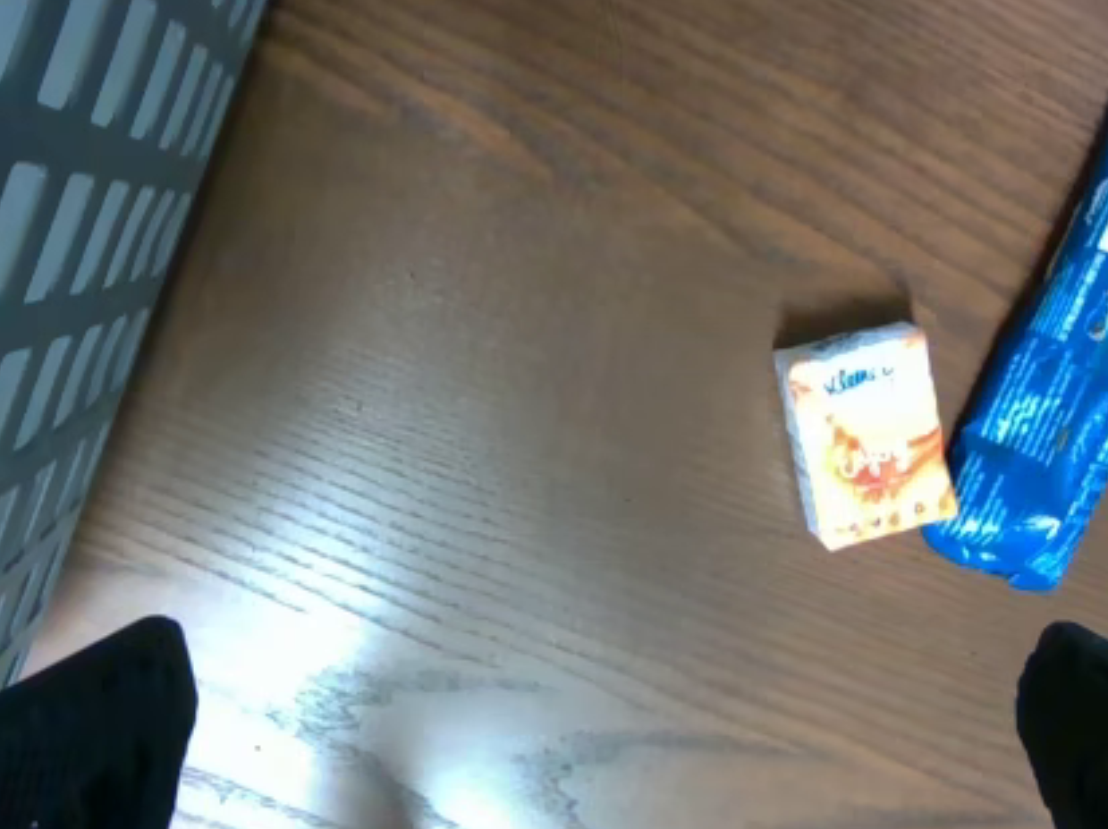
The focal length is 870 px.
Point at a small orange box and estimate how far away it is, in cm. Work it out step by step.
Location: (854, 376)
Opposite edges: (847, 336), (885, 531)
Span in pixels = √((885 - 847)² + (531 - 336)²) = 199 px
Actual span ≈ 7.4 cm
Depth = focal length · actual span / span in pixels = 870 · 7.4 / 199 = 32.4 cm
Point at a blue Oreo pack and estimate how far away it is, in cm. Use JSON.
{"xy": [1034, 452], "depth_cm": 33.0}
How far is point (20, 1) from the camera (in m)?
0.12
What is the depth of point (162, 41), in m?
0.18
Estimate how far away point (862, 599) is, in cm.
35.4
